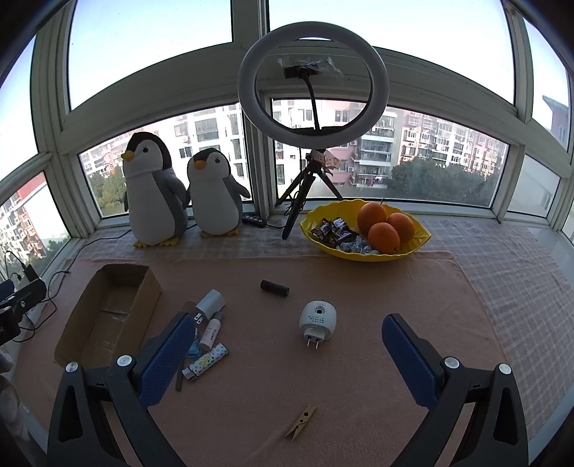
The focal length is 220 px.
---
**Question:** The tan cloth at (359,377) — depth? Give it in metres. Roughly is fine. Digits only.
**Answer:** 0.27

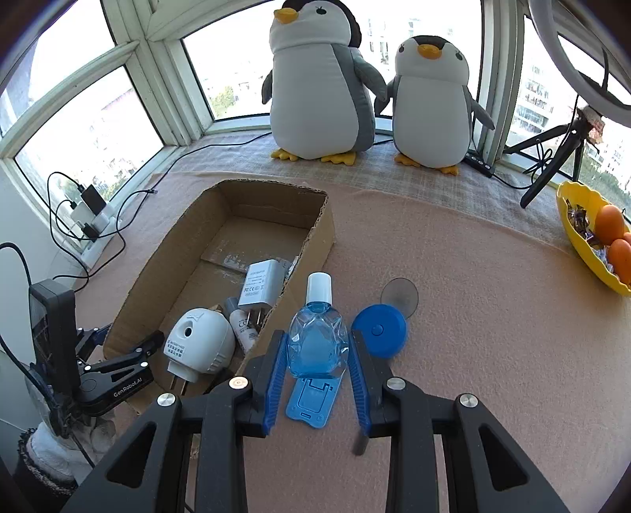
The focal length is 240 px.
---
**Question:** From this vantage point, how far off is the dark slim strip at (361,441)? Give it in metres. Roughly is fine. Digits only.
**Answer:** 0.16

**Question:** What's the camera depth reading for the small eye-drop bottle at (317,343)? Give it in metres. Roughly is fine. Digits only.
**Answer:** 0.10

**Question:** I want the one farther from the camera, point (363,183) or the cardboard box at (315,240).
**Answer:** point (363,183)

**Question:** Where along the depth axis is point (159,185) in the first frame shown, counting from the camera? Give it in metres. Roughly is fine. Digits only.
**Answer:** 0.45

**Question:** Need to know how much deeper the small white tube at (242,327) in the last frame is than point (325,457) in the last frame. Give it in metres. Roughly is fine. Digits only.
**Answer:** 0.05

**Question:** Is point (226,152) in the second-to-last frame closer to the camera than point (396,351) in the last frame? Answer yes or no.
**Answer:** no

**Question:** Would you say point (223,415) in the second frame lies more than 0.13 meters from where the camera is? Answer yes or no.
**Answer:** no

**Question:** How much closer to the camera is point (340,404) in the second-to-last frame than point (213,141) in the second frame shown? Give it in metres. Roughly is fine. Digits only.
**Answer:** 0.27

